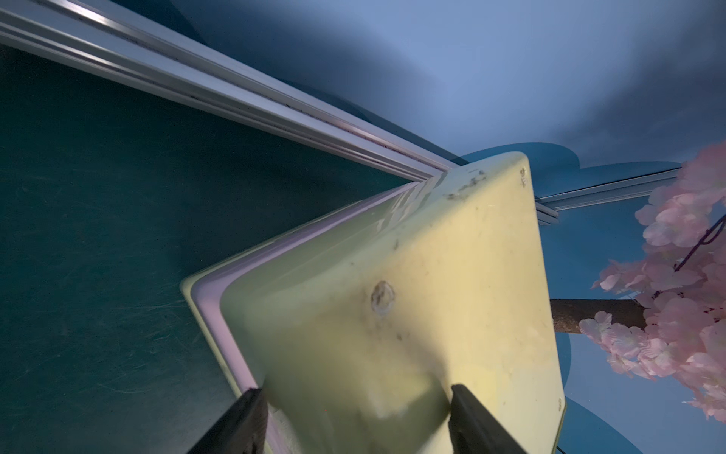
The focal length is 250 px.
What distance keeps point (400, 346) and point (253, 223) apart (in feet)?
0.78

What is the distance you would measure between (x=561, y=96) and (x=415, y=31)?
20.7cm

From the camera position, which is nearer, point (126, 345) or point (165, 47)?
point (165, 47)

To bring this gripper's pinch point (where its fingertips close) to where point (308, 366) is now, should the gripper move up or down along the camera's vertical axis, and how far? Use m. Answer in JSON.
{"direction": "up", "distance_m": 0.017}

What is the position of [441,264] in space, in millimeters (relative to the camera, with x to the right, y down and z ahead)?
(31, 10, 96)

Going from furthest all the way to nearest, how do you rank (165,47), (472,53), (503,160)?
(472,53), (165,47), (503,160)

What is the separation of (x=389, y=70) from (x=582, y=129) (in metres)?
0.31

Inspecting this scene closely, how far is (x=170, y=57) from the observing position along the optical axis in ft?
0.56

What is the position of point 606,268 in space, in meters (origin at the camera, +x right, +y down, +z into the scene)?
(0.348, 0.043, 0.357)

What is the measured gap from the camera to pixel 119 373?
0.667ft

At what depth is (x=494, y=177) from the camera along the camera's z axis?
12.8 centimetres

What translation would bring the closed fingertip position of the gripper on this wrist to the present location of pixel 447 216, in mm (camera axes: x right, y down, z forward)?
(34, -57, 4)

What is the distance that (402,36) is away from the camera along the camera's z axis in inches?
8.72

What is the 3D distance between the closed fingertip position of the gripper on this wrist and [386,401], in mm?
19

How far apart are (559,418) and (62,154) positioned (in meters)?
0.42

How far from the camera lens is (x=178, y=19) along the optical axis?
7.98 inches

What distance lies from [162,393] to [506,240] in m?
0.29

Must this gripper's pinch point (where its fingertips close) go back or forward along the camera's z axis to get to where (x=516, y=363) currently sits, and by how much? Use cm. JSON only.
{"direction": "forward", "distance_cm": 4.2}

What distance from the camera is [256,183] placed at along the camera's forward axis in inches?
11.02

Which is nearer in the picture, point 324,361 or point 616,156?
point 324,361

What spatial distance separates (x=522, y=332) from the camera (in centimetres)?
14.4

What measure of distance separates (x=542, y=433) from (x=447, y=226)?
0.533 ft

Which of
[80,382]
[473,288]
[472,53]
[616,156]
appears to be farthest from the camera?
[616,156]

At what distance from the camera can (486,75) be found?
0.872ft

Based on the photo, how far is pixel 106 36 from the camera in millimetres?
153

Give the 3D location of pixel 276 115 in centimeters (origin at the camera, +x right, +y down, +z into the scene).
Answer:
(-6.9, -9.4, 21.1)

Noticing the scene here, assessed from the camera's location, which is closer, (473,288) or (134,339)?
(473,288)
